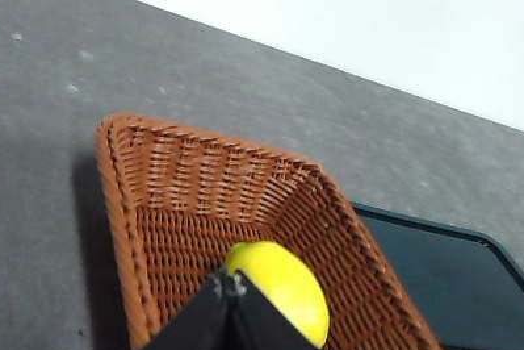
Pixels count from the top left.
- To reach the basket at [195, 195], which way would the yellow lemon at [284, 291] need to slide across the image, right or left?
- left
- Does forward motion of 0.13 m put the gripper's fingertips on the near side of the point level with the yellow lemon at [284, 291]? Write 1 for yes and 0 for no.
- 1
